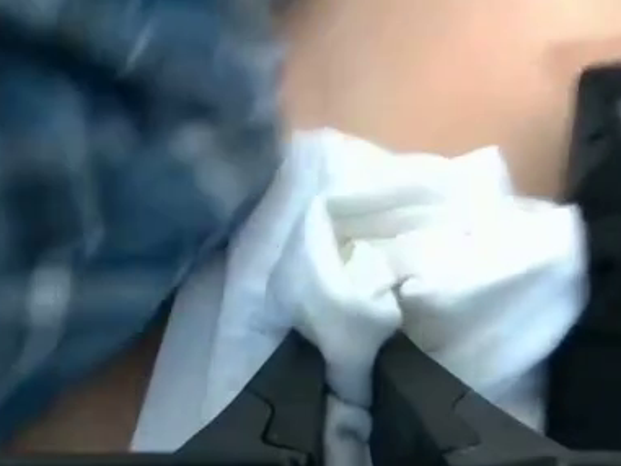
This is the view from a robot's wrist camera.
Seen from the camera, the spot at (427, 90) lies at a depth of 6.3 inches.
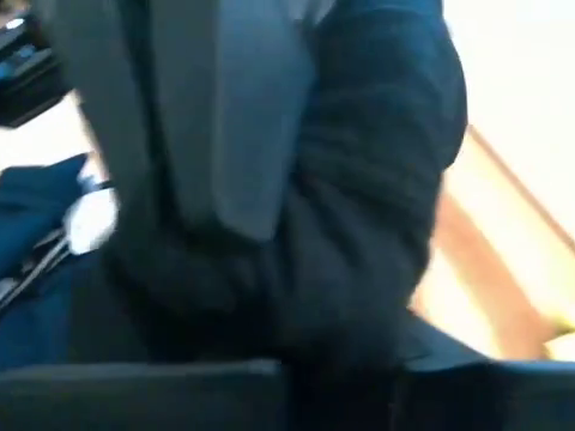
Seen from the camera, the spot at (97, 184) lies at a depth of 10.0 inches.
